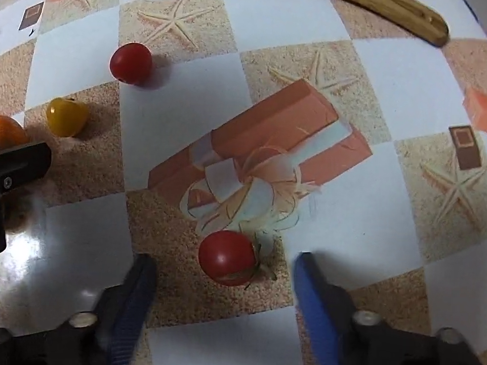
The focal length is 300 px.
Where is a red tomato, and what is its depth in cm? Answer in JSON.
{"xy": [227, 258], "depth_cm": 10.9}
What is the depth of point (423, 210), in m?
0.125
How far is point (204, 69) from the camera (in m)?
0.150
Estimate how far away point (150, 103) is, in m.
0.147
